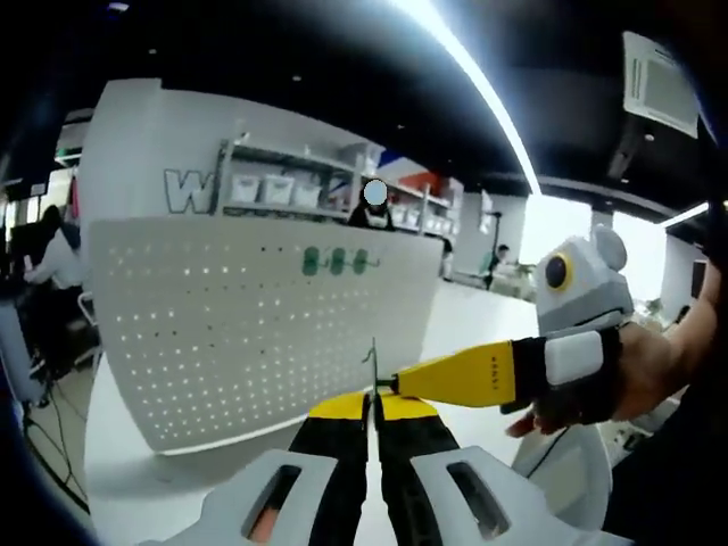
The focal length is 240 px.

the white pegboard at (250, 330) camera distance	1.0 ft
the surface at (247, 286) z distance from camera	1.0 ft
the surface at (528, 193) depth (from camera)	14.7 ft
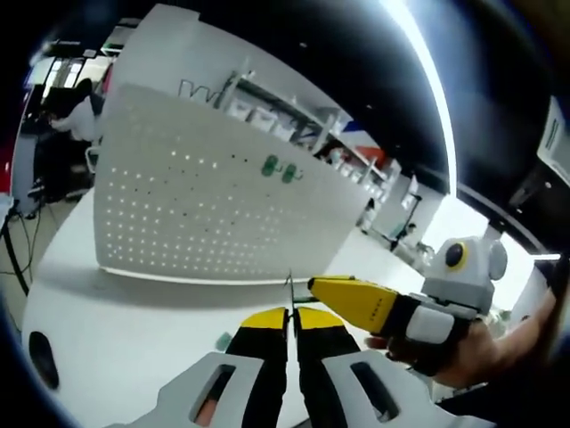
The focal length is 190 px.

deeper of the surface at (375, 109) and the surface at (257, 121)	The surface at (375, 109)
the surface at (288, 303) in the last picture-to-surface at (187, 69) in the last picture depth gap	3.9 ft
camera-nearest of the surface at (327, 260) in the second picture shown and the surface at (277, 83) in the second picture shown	The surface at (327, 260) in the second picture shown
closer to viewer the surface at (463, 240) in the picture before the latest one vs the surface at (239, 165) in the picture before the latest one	The surface at (239, 165) in the picture before the latest one
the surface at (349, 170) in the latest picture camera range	11.4 ft
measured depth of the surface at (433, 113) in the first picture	8.6 ft
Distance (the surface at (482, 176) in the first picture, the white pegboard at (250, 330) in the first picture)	17.5 ft
